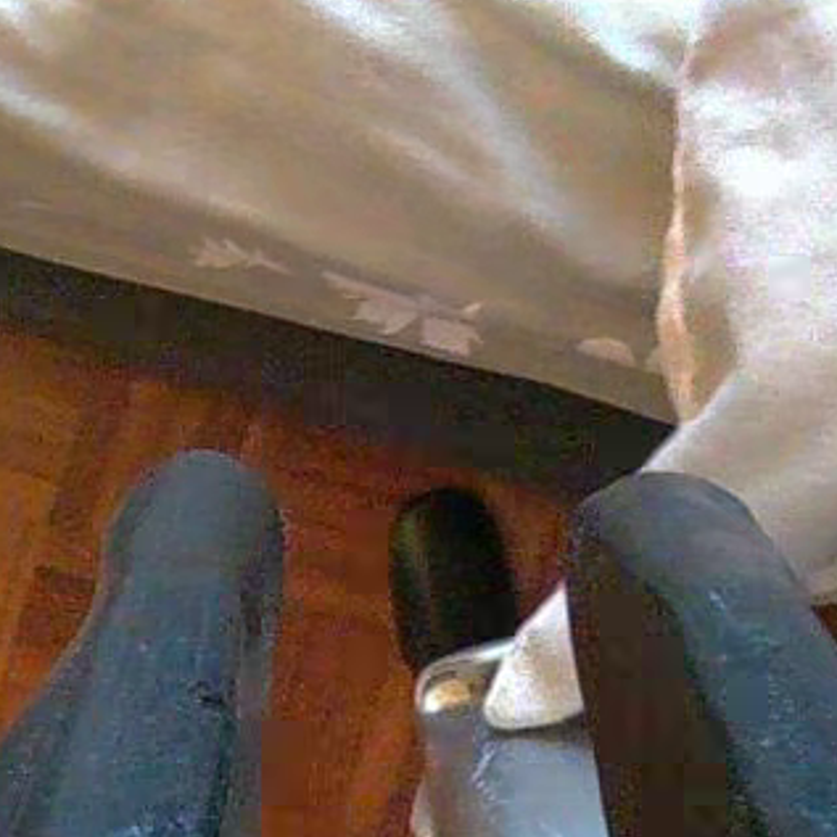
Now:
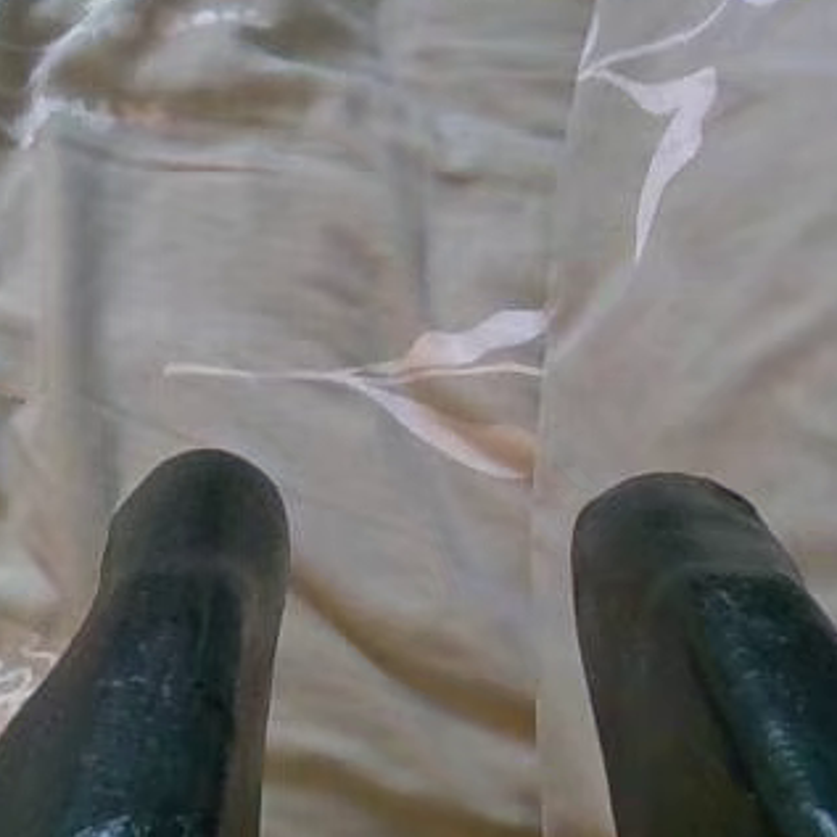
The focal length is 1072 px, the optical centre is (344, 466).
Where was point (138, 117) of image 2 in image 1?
out of view
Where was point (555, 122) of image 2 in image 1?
out of view
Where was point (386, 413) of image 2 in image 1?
out of view
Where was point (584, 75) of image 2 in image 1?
out of view
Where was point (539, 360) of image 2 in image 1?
out of view
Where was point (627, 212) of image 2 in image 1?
out of view
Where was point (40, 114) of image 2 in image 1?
out of view
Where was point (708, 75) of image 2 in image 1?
out of view
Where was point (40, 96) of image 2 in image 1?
out of view
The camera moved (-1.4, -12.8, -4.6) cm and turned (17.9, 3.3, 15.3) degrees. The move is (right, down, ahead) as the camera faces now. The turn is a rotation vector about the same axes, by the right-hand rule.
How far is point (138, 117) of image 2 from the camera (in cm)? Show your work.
In image 1: out of view, so can't triangulate
Depth by eye: about 38.3 cm
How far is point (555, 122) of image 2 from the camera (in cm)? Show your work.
In image 1: out of view, so can't triangulate
Depth by eye: about 38.2 cm
